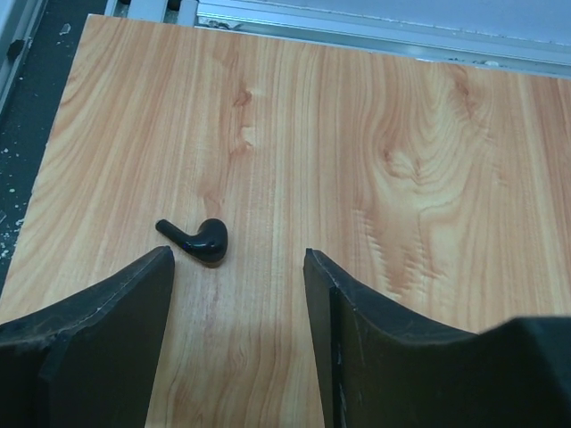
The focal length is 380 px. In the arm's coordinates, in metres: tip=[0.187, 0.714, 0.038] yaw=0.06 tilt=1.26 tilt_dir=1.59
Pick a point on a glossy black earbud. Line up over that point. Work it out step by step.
Glossy black earbud: at (205, 245)
Where the gripper would land: (234, 267)
Gap right in the picture ~ -0.013 m
Gap up in the picture ~ 0.008 m
Picture right, in the arm's axes = (cos(yaw), sin(yaw)) = (cos(0.06), sin(0.06)) = (0.998, 0.060)
Picture up, in the arm's axes = (-sin(yaw), cos(yaw)) = (-0.060, 0.998)
Move = gap right * picture right + gap up * picture up = -0.013 * (0.998, 0.060) + 0.008 * (-0.060, 0.998) = (-0.013, 0.007) m
New position = tip + move = (0.187, 0.714) + (-0.013, 0.007) = (0.174, 0.721) m
Length of the move = sqrt((-0.013)**2 + 0.007**2) = 0.015 m
Lined up to begin with (within 0.02 m)? 0.015 < 0.02, so yes
